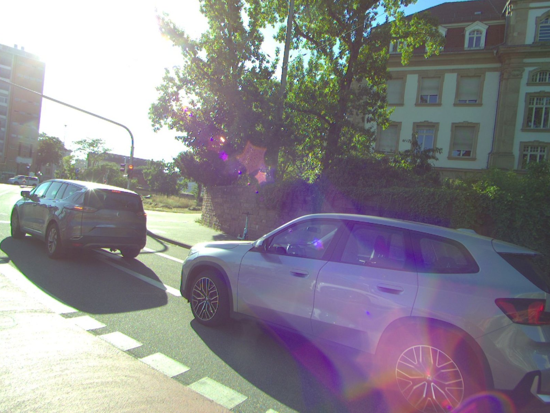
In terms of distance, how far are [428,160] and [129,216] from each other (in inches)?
437

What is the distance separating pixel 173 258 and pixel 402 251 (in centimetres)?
721

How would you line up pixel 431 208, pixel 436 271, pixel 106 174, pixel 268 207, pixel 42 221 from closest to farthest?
pixel 436 271 → pixel 42 221 → pixel 431 208 → pixel 268 207 → pixel 106 174

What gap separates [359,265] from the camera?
11.9 feet

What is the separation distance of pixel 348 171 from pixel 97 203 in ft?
25.9

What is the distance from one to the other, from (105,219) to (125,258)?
5.24 ft

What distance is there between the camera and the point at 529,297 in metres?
2.58

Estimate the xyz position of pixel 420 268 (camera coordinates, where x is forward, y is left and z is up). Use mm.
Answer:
(3046, -1312, -535)

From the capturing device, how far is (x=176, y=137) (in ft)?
63.8

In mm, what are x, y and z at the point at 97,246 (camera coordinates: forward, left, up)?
(6938, 3655, -789)

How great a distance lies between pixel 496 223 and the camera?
28.2ft

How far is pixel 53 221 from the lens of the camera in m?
7.36

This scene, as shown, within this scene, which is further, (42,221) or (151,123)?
(151,123)

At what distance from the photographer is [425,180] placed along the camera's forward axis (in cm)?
1136

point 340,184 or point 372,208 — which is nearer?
point 372,208

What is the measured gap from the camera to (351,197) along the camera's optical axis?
36.8 ft

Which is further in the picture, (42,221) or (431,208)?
(431,208)

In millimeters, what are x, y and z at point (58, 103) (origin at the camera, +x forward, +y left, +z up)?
(16776, 10615, 4852)

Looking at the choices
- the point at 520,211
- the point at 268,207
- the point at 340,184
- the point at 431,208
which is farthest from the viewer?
the point at 268,207

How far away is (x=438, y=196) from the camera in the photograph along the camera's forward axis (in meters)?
9.34

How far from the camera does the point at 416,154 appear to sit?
41.7 ft

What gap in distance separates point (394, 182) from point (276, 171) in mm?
6614

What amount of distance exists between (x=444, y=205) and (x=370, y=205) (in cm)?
220
